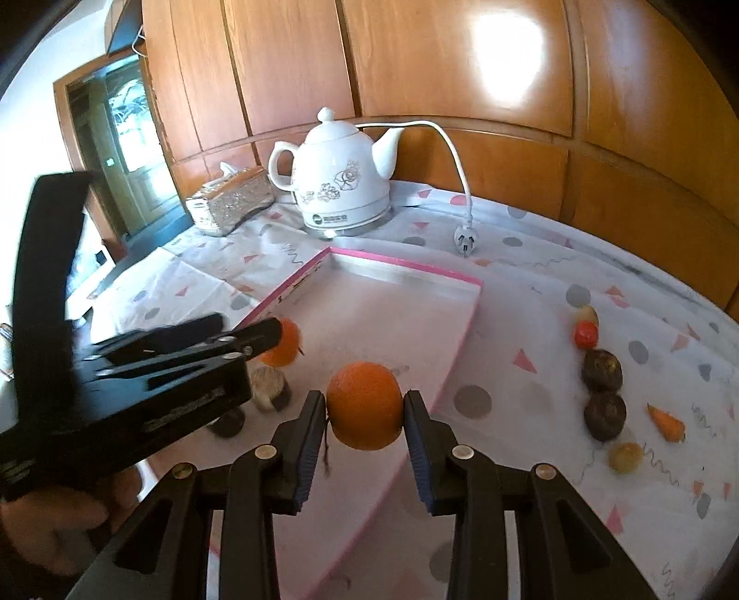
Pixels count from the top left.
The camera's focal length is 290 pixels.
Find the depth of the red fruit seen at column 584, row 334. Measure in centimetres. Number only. 20.5
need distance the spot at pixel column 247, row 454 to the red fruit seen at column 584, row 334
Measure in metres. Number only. 0.276
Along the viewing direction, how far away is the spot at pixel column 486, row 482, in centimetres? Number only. 6.1
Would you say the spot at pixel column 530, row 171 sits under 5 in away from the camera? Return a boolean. false
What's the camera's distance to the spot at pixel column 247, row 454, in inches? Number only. 2.9
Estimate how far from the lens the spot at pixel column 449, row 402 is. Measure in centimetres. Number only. 20.0
